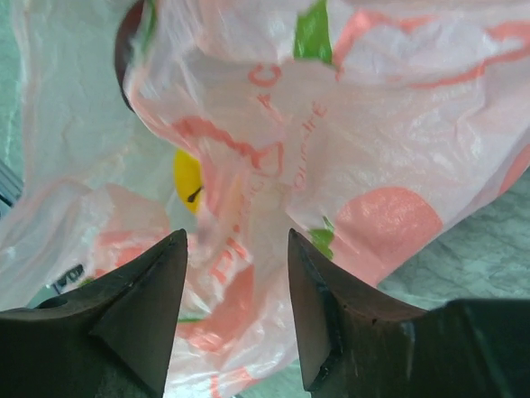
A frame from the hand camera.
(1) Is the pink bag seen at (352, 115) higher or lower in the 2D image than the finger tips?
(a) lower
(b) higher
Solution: (b)
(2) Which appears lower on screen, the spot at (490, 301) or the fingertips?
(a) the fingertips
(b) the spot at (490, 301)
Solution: (b)
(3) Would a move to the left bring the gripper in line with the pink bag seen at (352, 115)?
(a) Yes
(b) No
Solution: (b)
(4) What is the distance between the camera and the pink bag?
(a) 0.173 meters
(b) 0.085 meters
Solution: (a)
